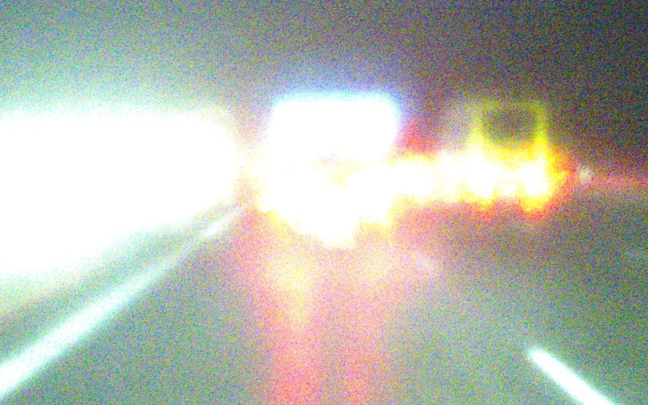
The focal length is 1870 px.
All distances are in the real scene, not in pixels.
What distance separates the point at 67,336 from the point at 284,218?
1276 cm

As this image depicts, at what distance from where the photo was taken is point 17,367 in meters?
13.6

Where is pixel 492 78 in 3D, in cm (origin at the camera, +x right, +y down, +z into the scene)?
(629, -459, 6952)

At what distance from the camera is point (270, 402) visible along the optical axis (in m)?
12.0

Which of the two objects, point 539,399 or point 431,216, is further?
point 431,216

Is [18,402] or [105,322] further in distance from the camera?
[105,322]

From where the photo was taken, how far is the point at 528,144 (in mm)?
69460

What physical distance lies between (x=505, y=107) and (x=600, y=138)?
369cm

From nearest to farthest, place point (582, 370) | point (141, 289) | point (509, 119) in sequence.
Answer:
1. point (582, 370)
2. point (141, 289)
3. point (509, 119)

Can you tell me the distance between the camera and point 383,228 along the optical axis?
29046mm

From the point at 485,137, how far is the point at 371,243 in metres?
41.1

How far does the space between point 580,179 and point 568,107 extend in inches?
106

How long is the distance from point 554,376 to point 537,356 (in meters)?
0.83

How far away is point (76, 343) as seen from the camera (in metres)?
16.0

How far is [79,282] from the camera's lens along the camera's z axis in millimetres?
23178

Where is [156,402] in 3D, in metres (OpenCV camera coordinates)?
(-1.06, 1.26, 11.86)

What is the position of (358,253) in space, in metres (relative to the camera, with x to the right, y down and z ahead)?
(0.54, 0.78, 28.93)

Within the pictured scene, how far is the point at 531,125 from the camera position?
69.4m

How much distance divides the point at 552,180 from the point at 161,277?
4650cm

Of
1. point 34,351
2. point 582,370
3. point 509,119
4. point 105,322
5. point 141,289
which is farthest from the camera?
point 509,119

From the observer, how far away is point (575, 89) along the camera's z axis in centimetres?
6956

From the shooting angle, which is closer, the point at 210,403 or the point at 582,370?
the point at 210,403

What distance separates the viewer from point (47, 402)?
12.2 m
